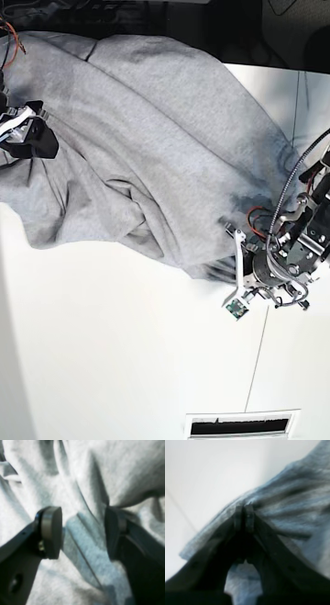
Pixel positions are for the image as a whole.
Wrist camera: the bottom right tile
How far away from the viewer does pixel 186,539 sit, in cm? 14.4
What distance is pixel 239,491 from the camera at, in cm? 12.5
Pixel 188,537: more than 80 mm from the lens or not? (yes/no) yes
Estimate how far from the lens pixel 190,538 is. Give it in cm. 14.3
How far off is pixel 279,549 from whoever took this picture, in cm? 7.1
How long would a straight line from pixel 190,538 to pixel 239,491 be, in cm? 7.9
